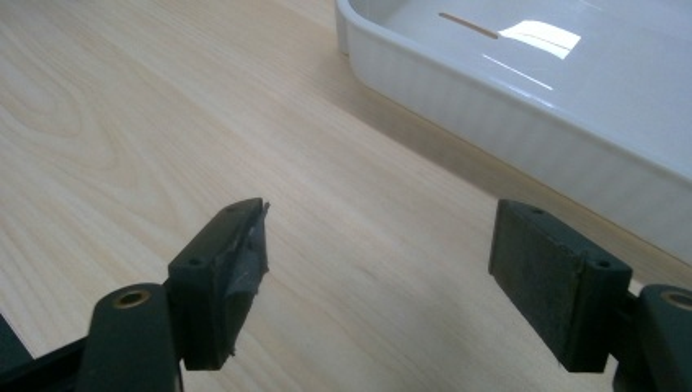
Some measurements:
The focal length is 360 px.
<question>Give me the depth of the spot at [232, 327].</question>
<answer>Roughly 70mm</answer>
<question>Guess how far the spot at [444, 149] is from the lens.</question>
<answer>Roughly 157mm</answer>
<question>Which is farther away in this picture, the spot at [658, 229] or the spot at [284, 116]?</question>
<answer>The spot at [284, 116]</answer>
